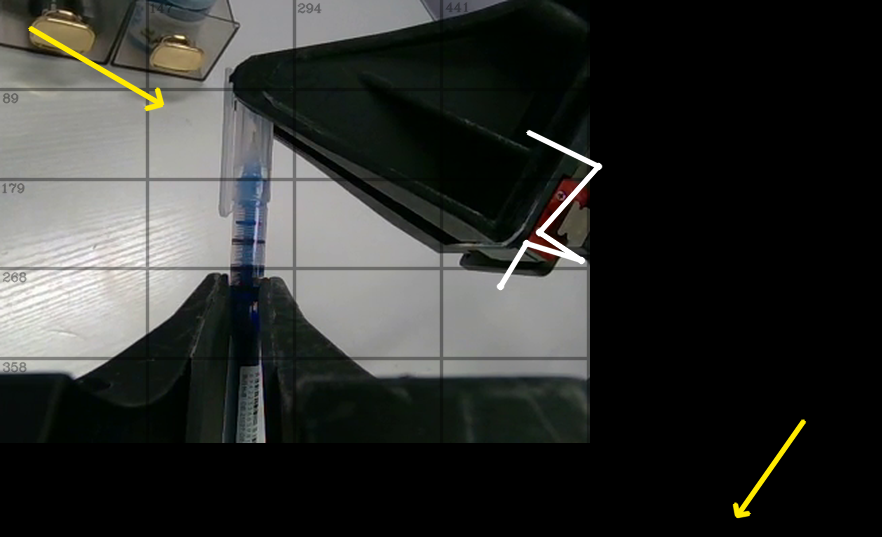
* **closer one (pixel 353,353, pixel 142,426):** pixel 142,426
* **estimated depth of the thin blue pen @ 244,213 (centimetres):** 14.5
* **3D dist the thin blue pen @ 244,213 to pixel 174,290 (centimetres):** 20.5
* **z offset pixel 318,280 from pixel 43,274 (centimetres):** 10.7
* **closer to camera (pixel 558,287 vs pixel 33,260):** pixel 33,260
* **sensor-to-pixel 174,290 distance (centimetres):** 33.5
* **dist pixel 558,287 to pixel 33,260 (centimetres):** 51.9
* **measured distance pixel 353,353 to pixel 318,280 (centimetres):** 5.9
